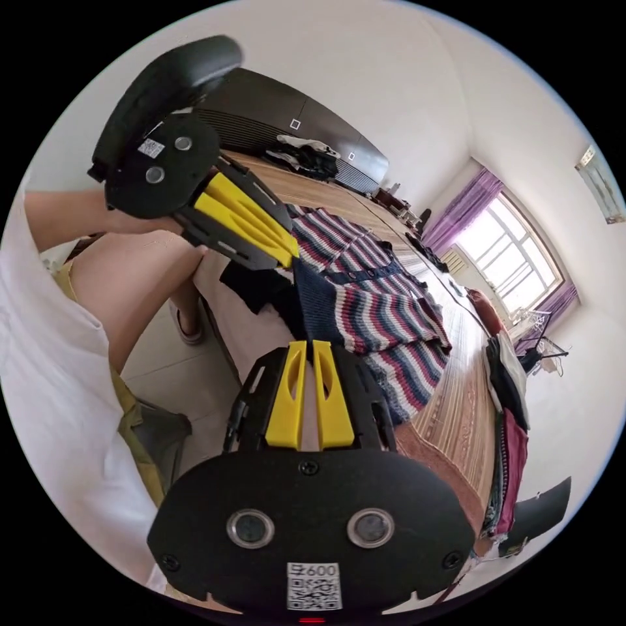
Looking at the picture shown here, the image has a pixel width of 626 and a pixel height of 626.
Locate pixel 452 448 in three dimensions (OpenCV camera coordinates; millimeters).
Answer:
(289, 259, 248)

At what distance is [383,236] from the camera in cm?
92.8

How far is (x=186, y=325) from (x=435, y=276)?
1524 millimetres

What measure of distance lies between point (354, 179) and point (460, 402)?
2501 millimetres

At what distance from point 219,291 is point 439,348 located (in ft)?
2.06

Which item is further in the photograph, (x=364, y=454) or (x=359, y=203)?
(x=359, y=203)

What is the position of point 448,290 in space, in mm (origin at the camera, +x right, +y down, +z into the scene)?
(955, -212, 1047)

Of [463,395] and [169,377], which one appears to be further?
[169,377]

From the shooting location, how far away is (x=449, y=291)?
1073mm

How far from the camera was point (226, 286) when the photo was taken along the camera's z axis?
348 millimetres

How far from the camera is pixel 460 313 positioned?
0.87m

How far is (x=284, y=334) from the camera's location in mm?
300

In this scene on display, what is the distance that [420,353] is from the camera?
405 mm

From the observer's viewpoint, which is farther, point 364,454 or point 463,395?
point 463,395

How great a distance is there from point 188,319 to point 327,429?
865 mm

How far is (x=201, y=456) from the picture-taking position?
600 millimetres

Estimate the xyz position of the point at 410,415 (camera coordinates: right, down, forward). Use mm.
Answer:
(174, 162, 266)

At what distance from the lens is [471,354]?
577mm

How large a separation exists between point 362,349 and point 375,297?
163 mm

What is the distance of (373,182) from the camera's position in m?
2.09

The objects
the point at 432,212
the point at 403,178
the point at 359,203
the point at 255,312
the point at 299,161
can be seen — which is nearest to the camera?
the point at 255,312

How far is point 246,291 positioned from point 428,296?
74.6 cm

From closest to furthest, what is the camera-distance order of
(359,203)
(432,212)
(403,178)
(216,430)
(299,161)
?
1. (216,430)
2. (299,161)
3. (359,203)
4. (403,178)
5. (432,212)
